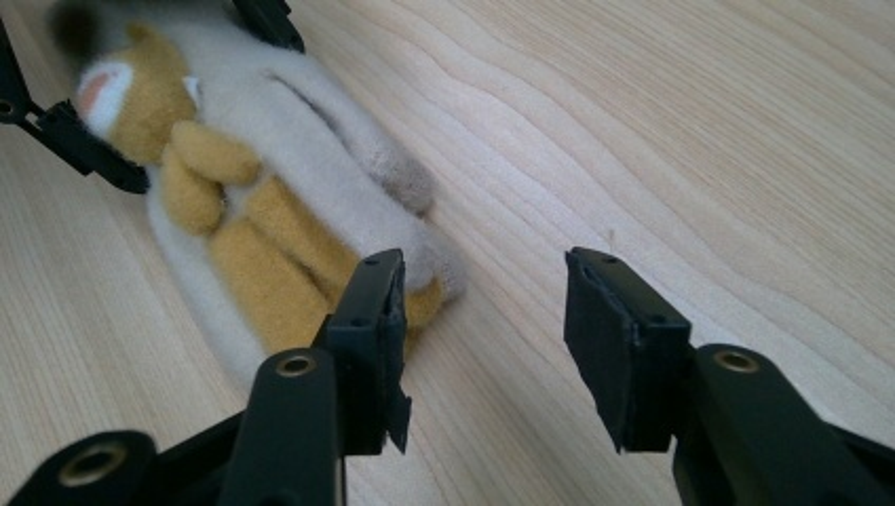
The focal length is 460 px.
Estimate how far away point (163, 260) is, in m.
0.175
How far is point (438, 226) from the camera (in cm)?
16.9
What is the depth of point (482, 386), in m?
0.145
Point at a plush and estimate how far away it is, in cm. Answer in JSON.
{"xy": [290, 192], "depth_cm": 14.4}
